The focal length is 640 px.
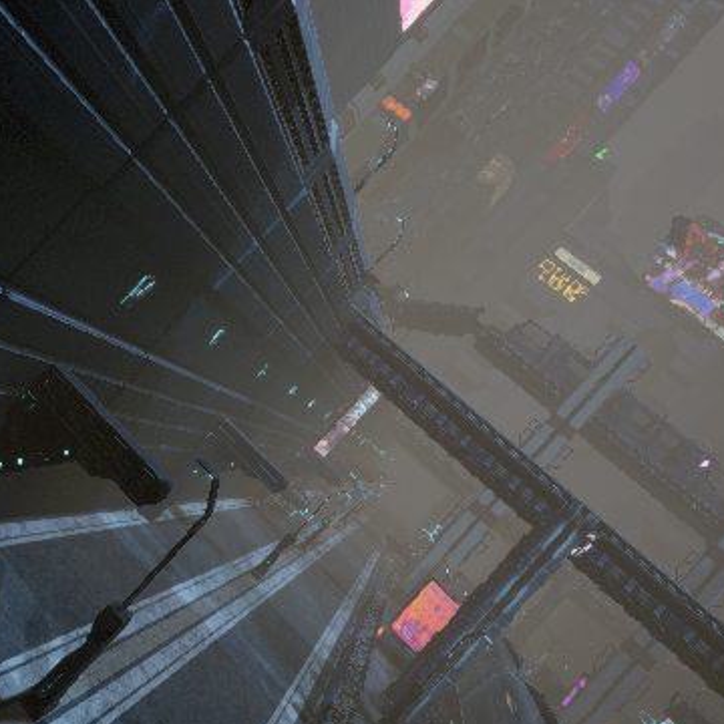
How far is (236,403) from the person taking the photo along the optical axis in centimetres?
2486

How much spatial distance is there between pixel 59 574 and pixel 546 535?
19.4 metres

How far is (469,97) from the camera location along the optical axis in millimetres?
77941

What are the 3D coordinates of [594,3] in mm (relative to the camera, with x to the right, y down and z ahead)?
(28284, -44466, 82062)

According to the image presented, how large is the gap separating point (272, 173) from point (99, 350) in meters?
5.68

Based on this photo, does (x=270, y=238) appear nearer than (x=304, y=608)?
Yes

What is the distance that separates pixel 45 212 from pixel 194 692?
1335 centimetres

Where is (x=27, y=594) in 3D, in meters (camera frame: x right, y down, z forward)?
(-7.99, 5.52, 14.67)

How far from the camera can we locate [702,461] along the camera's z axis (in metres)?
51.3

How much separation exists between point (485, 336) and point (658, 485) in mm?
17079

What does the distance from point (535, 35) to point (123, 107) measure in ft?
266

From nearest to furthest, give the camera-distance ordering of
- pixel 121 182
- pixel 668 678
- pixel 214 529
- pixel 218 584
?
pixel 121 182 → pixel 218 584 → pixel 214 529 → pixel 668 678

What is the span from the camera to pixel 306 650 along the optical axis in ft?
87.0

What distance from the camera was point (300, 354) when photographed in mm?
27317

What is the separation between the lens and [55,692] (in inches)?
464

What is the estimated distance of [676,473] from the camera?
51253 mm

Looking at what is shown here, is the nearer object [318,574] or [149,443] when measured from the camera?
[149,443]

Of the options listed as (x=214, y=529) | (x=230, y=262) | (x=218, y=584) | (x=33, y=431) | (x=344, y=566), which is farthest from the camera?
(x=344, y=566)

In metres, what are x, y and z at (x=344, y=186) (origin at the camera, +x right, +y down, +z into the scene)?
(-0.62, -5.59, 20.34)

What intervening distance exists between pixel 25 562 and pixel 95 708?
4311 millimetres

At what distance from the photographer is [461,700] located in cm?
2940

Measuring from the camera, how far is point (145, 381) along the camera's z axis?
669 inches

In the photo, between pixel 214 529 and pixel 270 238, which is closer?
pixel 270 238
